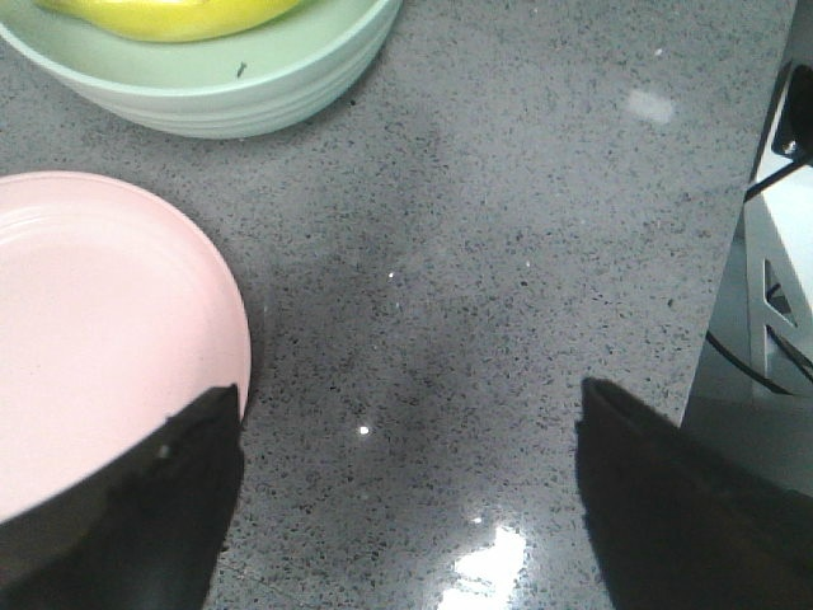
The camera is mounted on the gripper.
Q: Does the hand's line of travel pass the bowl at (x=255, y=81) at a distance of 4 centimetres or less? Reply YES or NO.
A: NO
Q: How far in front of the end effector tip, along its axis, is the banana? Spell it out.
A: twenty-four centimetres
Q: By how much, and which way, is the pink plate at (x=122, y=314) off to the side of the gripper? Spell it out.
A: left by thirteen centimetres
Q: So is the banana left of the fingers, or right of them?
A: left
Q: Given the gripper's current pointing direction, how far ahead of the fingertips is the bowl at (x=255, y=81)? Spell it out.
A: fifteen centimetres
